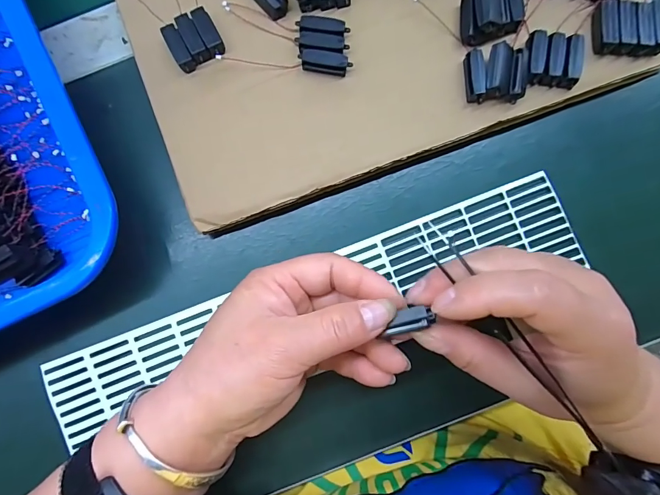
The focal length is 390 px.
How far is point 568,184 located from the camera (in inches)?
10.37

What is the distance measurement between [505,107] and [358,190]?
0.325 ft

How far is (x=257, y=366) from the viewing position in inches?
6.59

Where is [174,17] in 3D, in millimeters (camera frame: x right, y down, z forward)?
(-94, -138, 235)

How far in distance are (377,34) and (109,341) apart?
0.837 ft

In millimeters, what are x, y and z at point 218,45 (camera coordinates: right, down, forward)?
(-69, -122, 238)

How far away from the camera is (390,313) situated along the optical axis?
0.188m

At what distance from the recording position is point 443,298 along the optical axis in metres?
0.177

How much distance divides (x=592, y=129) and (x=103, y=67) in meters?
0.323

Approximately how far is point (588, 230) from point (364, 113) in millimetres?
157

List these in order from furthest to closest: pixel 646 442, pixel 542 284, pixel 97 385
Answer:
pixel 97 385
pixel 646 442
pixel 542 284

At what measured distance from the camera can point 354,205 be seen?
25.7cm

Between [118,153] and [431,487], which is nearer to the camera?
[431,487]

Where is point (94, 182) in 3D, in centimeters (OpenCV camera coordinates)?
(-12.5, -3.4, 20.1)

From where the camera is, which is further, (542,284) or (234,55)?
(234,55)

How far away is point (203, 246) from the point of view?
0.821 ft

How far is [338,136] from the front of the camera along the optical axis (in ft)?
0.816

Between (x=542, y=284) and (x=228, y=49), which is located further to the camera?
(x=228, y=49)

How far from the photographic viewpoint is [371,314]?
0.184m

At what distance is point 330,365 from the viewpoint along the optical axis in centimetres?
22.3

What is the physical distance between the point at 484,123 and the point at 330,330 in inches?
6.34

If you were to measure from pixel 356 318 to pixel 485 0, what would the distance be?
196 millimetres

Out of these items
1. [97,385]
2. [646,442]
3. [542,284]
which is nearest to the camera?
[542,284]
